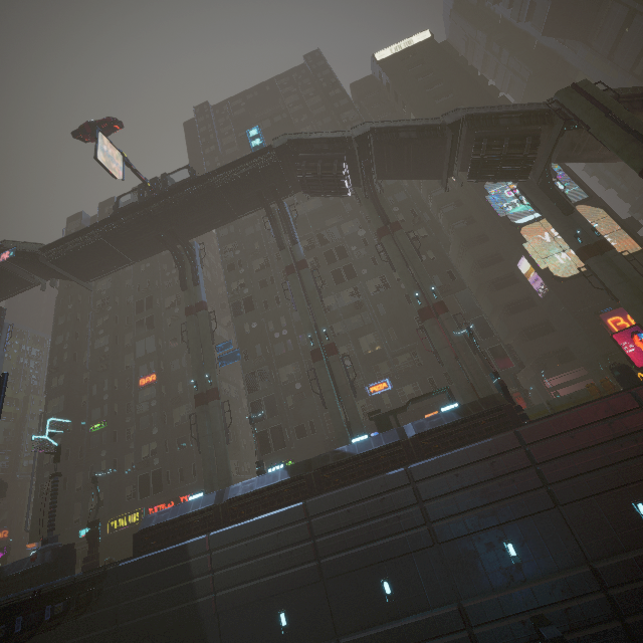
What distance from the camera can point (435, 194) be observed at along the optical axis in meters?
41.4

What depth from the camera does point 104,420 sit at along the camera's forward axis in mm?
34688

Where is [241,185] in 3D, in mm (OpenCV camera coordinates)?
(-7379, -12577, 29703)

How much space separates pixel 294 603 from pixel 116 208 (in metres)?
34.1

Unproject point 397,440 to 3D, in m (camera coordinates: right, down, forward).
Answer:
(4.39, 6.89, 18.61)

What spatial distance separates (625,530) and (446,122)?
2720 centimetres

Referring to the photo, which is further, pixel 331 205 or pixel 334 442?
pixel 331 205

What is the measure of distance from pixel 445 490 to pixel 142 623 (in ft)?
58.6

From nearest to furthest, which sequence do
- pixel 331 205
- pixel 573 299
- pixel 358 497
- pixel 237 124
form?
pixel 358 497 < pixel 573 299 < pixel 331 205 < pixel 237 124

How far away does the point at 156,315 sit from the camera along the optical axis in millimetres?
39500

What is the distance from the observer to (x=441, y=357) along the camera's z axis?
2375cm

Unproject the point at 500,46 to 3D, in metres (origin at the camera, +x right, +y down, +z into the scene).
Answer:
(35.33, -54.14, 63.34)

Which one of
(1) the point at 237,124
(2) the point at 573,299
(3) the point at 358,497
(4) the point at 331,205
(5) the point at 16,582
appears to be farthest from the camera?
(1) the point at 237,124

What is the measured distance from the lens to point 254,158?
28.7 m

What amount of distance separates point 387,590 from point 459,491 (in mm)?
5859

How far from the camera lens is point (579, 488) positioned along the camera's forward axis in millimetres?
15273

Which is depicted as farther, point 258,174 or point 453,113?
point 258,174

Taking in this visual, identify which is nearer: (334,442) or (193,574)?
(193,574)

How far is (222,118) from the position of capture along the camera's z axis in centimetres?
5603

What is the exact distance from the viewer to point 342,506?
17422mm

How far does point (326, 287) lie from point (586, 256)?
23.7m

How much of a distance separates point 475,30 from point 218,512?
9543cm

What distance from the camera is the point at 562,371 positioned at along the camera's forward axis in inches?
1153
